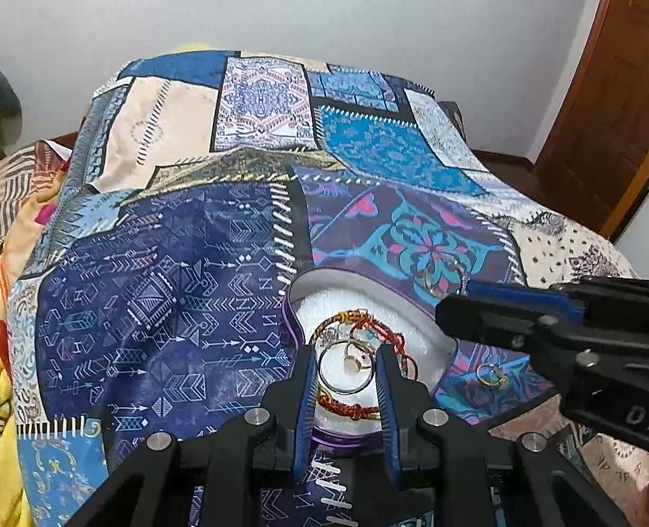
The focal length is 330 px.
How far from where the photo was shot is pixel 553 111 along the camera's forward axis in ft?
5.192

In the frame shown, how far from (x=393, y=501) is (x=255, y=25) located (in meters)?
1.447

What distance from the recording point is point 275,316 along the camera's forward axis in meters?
0.200

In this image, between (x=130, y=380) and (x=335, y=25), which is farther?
(x=335, y=25)

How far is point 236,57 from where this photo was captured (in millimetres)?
588

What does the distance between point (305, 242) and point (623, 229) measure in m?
1.318

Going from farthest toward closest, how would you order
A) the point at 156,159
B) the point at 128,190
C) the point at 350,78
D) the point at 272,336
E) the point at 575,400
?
the point at 350,78, the point at 156,159, the point at 128,190, the point at 272,336, the point at 575,400

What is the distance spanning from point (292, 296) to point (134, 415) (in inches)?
4.48

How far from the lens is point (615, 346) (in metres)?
0.065

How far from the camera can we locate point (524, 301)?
0.381 feet

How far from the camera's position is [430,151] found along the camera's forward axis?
0.576 m

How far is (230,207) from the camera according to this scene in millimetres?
231

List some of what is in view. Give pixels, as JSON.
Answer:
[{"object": "white tray", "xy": [421, 338]}]

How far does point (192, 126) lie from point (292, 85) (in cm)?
22.8

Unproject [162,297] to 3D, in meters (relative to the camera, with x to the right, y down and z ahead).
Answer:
(-0.098, 0.020, 0.178)

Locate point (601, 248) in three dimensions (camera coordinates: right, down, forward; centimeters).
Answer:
(33.2, -2.2, 28.8)

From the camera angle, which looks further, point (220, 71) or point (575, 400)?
point (220, 71)

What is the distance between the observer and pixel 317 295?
185 millimetres
